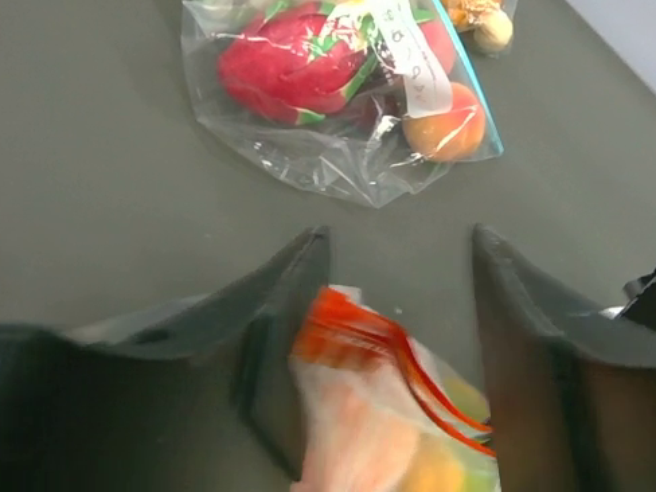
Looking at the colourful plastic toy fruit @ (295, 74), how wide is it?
That'd be about 9.1 centimetres.
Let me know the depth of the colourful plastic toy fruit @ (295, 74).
Roughly 40.4 centimetres.
